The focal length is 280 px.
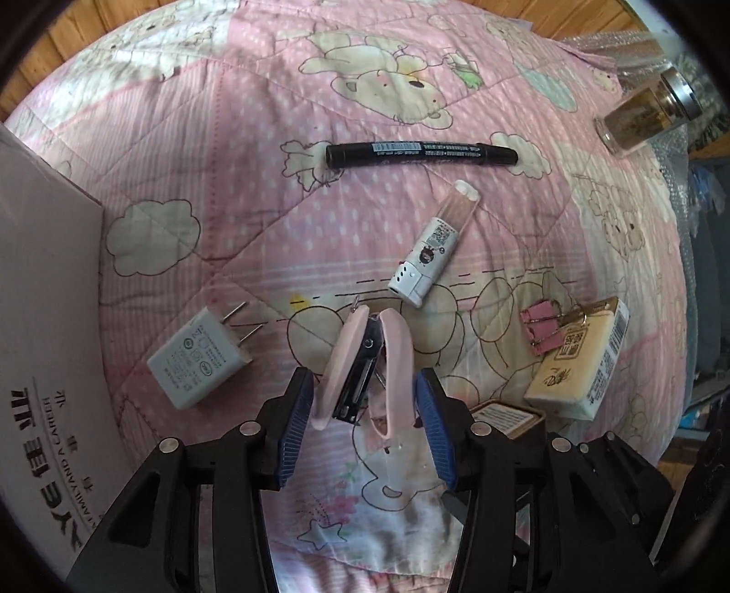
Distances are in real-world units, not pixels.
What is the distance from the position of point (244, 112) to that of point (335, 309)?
13.4 cm

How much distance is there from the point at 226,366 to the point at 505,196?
19.0 cm

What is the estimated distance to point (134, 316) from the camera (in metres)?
0.11

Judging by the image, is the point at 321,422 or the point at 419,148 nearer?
the point at 321,422

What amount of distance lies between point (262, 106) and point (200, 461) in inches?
7.27

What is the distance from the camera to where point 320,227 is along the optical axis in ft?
0.45

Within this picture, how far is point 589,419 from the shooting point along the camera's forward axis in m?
0.10

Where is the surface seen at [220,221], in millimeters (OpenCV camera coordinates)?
(-72, -42, 127)

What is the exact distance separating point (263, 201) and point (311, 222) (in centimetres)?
2.8

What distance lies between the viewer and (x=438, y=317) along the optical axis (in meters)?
0.14

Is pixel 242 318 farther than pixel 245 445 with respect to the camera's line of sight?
Yes

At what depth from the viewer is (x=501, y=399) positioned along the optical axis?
0.482 feet

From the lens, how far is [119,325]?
111mm

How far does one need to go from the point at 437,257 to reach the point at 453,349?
0.163 feet

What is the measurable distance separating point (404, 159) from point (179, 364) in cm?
15.4

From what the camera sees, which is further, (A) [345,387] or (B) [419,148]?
(B) [419,148]

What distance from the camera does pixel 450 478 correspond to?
0.07 m

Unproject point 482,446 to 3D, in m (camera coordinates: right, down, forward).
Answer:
(0.035, 0.041, 0.067)

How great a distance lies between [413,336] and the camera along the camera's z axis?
0.460ft

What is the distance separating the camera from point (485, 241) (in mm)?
154

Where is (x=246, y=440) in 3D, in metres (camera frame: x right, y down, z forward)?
(-0.033, 0.040, 0.070)
